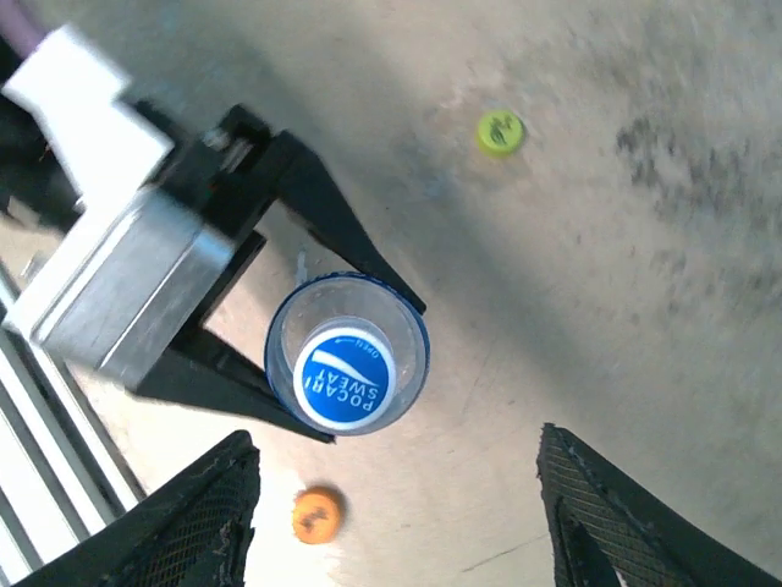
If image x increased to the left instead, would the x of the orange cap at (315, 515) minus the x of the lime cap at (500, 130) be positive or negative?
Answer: positive
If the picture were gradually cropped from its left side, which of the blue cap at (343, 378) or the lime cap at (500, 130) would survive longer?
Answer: the lime cap
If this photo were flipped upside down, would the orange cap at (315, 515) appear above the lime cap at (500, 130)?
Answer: yes
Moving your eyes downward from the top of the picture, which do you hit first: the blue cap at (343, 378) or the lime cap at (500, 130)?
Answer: the lime cap
